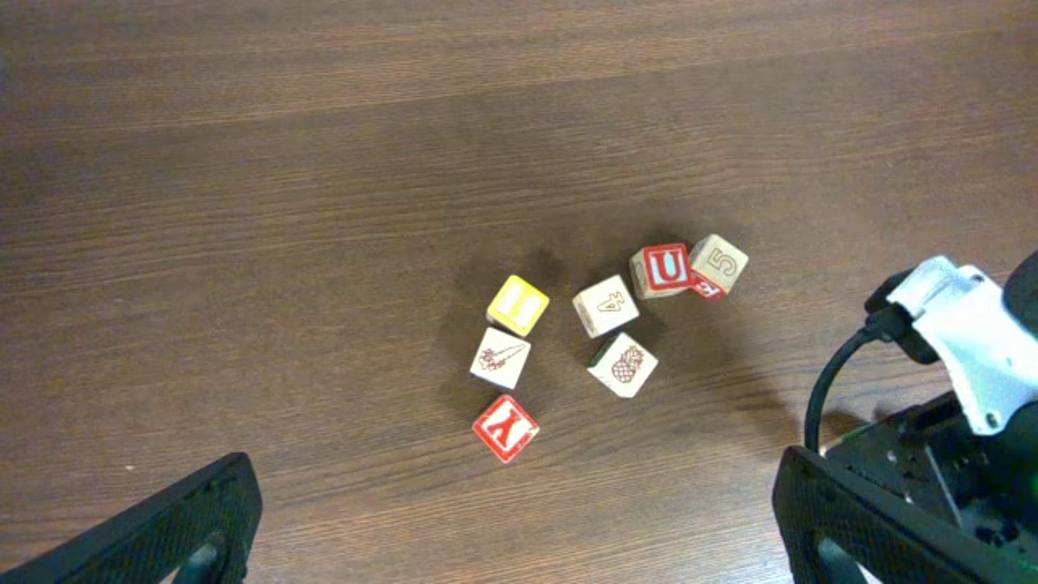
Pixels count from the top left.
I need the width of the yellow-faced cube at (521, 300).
3.0 centimetres
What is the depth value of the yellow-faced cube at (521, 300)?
33.8 centimetres
